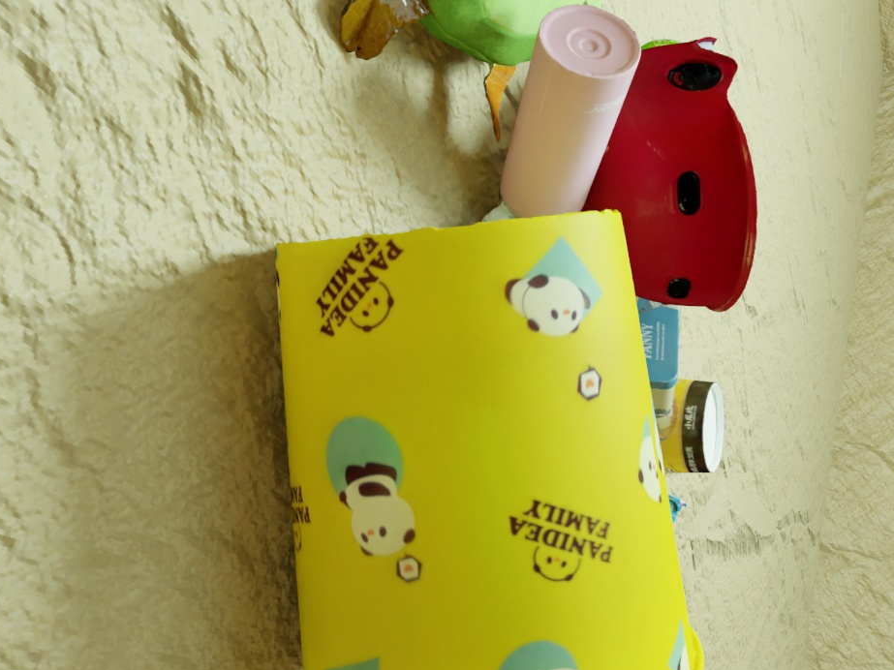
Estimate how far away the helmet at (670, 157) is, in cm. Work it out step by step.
Edges: (670, 44), (670, 304)
Physical size ≈ 21.2 cm
Apparent size = 304 - 44 = 260 px
Focal length ≈ 890 px
Depth = focal length · physical size / apparent size = 890 · 21.2 / 260 = 72.6 cm
